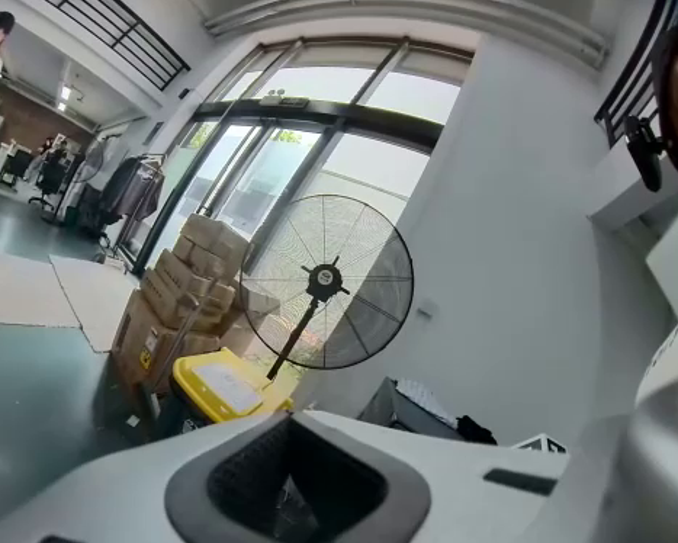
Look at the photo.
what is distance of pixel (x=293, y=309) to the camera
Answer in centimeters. Depth: 105.2 cm.
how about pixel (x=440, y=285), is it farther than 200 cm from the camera Nope.
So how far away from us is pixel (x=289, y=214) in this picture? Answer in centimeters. Around 102.9 cm.
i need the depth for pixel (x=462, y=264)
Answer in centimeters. It's roughly 121.8 cm from the lens.
